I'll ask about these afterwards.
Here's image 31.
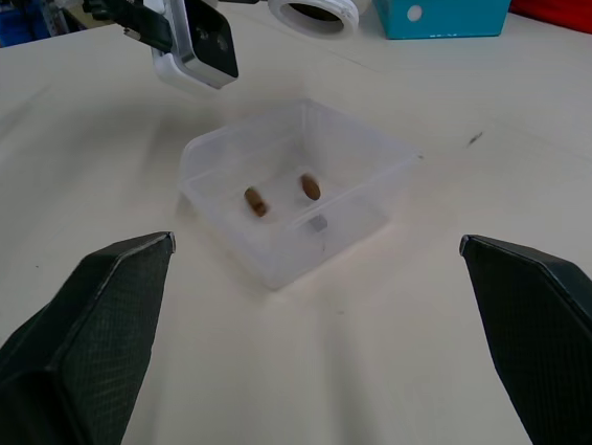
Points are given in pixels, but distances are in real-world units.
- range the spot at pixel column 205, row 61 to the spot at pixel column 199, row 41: 0.011 m
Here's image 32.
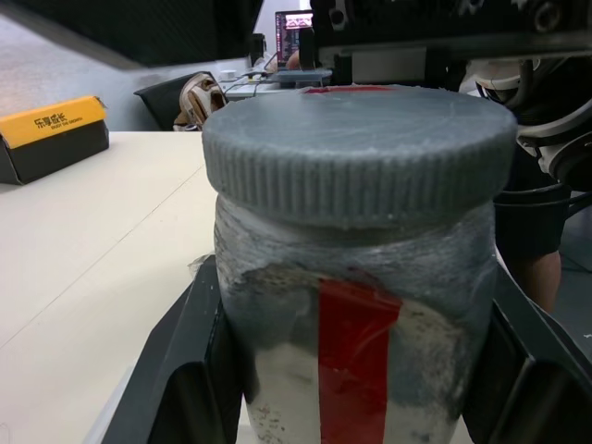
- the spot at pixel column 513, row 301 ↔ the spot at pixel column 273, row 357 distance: 0.044 m
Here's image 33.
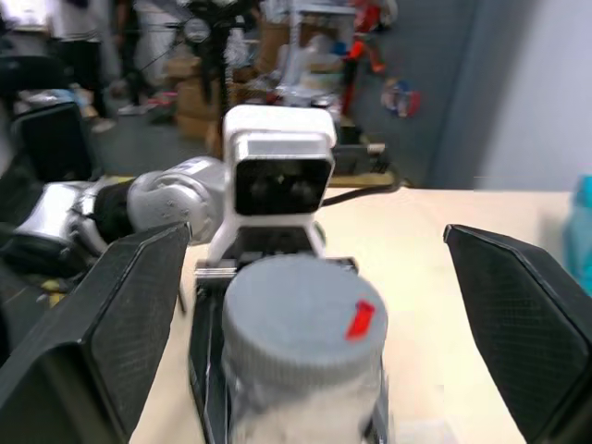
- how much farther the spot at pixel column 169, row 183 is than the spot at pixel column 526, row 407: 0.211 m
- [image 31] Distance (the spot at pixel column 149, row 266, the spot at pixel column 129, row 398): 0.026 m
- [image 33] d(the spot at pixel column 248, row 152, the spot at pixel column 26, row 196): 0.242 m
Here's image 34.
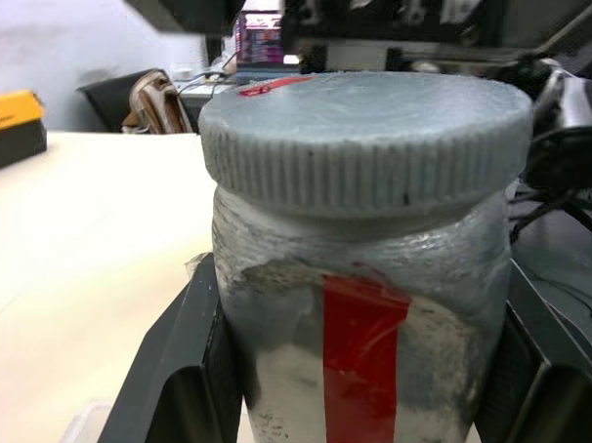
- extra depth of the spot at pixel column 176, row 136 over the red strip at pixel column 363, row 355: 0.759 m
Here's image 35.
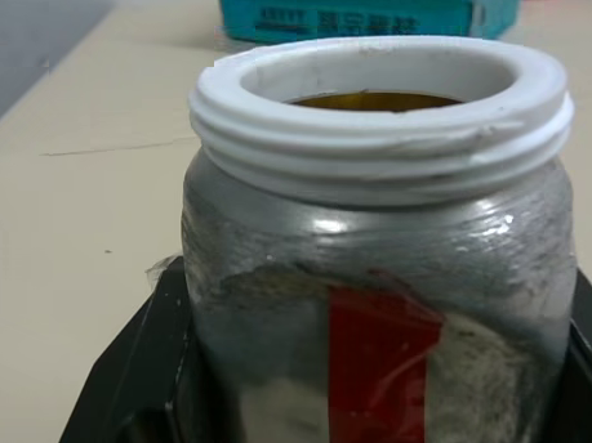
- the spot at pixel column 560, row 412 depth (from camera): 0.064 m
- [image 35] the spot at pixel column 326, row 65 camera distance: 0.075 m
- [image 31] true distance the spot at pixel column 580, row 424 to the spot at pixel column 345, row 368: 0.143 m
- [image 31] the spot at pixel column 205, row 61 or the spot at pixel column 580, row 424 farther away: The spot at pixel column 205, row 61
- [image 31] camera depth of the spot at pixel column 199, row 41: 0.237 m
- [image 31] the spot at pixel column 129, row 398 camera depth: 0.074 m
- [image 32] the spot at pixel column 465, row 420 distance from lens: 0.071 m
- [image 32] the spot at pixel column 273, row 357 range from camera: 0.062 m
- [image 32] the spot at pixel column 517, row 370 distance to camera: 0.057 m
